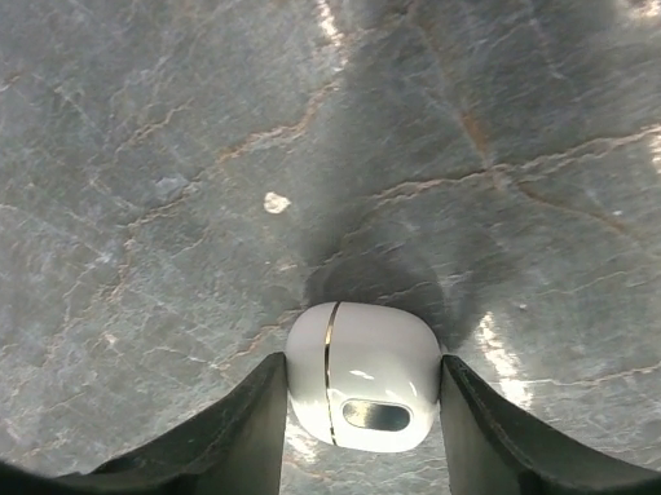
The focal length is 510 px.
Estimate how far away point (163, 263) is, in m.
0.15
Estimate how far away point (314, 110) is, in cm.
11.3
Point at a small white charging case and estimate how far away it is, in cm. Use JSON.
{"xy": [362, 362], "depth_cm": 13.5}
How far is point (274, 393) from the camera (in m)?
0.12
